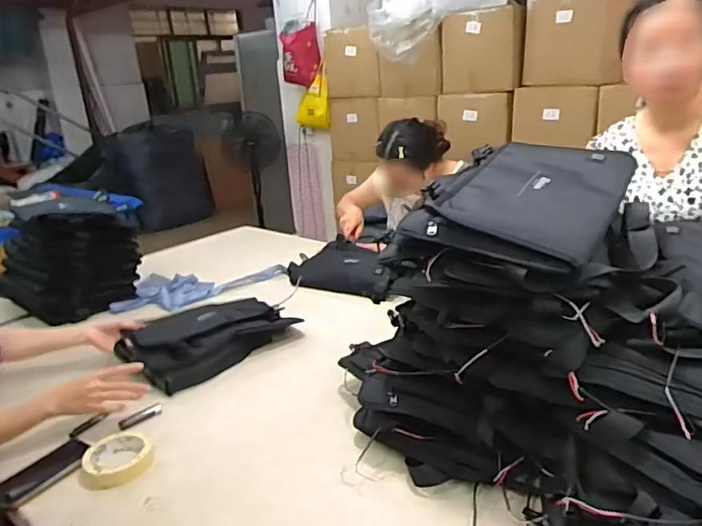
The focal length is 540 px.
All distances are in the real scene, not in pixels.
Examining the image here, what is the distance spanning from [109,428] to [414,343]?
553 mm

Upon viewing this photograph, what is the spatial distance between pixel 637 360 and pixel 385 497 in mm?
376

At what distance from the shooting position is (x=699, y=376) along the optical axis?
1.980ft

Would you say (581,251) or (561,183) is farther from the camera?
(561,183)

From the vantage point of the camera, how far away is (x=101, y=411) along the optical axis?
3.007ft

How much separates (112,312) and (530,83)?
6.839 feet

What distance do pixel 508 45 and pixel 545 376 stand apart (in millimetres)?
2230

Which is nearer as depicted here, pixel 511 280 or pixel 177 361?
pixel 511 280

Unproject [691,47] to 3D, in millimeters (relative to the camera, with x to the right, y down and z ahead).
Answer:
(627, -397, 999)

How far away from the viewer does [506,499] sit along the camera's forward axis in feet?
2.371

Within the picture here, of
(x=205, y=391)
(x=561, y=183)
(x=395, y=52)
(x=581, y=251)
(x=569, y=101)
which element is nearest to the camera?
(x=581, y=251)

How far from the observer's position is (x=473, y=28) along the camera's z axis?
2.542m

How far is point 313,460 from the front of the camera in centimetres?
78.0

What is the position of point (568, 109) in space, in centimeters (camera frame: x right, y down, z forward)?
(98.2, -69.4, 244.3)

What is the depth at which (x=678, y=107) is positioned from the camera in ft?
3.474

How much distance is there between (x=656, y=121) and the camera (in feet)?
3.581

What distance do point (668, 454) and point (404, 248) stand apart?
15.69 inches

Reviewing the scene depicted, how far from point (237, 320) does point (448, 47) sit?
6.662 ft

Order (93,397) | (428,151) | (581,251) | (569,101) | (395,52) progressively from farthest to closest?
1. (395,52)
2. (569,101)
3. (428,151)
4. (93,397)
5. (581,251)

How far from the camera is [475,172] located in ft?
2.743

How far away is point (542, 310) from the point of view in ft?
2.204

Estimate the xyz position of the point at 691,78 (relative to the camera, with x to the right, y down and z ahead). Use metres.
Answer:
(0.642, -0.348, 1.023)

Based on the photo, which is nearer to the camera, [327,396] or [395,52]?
[327,396]
